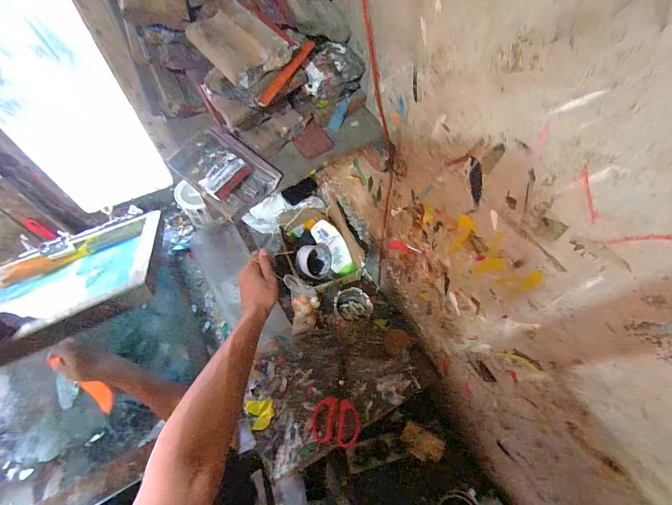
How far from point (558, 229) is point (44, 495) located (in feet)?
3.105

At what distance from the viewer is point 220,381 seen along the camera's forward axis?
15.71 inches

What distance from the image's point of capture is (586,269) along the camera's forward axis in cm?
30.9

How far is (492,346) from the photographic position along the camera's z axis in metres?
0.498

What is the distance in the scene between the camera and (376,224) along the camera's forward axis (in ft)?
2.247

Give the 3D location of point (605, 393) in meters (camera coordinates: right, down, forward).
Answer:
(0.295, 0.154, 0.347)

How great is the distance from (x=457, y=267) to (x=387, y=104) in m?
0.271

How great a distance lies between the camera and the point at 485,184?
37.5 centimetres

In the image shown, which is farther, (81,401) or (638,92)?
(81,401)

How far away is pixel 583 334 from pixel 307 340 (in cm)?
52.8

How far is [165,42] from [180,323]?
0.605 meters

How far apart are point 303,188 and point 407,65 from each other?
0.565 m

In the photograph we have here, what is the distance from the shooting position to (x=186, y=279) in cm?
84.3

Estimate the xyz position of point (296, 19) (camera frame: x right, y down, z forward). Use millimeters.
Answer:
(-53, -309, 423)

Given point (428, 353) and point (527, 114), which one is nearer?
point (527, 114)

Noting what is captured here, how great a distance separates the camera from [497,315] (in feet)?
1.500

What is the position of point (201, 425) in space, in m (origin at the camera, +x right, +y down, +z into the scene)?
(-0.145, 0.187, 0.343)

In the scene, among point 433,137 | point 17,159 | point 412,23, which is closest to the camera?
point 412,23

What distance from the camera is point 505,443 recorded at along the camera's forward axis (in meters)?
0.591

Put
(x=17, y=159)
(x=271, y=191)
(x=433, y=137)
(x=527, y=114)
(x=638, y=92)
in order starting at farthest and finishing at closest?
(x=17, y=159)
(x=271, y=191)
(x=433, y=137)
(x=527, y=114)
(x=638, y=92)

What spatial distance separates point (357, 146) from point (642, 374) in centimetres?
43.8

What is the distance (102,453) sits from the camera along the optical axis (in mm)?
633

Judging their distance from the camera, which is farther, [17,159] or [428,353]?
[17,159]
